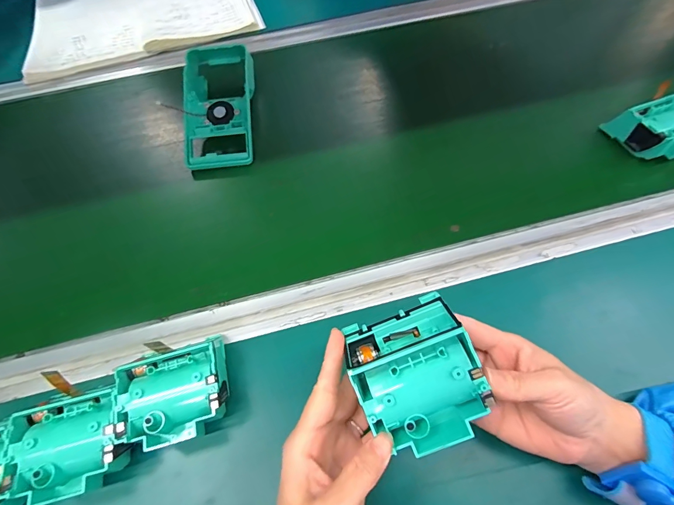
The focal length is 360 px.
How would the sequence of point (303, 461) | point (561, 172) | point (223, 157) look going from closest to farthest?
1. point (303, 461)
2. point (223, 157)
3. point (561, 172)

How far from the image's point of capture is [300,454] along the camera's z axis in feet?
0.681

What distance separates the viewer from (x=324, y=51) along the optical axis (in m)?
0.750

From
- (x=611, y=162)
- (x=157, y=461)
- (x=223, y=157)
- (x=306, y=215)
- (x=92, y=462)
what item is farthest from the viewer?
(x=306, y=215)

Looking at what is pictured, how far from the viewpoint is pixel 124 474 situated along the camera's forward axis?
10.72 inches

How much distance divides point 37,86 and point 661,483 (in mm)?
803

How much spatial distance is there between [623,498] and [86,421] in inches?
14.35

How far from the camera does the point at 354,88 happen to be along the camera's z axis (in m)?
0.784

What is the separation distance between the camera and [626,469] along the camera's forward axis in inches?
9.09

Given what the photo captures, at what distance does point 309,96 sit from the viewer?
79.4cm

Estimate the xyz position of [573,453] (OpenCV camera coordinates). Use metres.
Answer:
(0.153, 0.130, 0.235)

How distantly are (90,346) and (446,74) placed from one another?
2.400 feet

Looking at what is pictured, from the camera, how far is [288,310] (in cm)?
33.9

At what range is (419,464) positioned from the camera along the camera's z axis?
0.305m

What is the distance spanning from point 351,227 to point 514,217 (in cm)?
35.9

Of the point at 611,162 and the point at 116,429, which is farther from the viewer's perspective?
the point at 611,162

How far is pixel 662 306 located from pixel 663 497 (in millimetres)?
919

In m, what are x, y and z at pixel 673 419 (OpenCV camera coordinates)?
(0.221, 0.110, 0.239)

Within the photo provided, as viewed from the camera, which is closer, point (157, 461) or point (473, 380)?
point (473, 380)

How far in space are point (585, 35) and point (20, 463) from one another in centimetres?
94.0

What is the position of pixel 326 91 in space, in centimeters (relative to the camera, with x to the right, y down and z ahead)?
(-2.2, -34.8, 78.7)

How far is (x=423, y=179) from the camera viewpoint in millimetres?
823
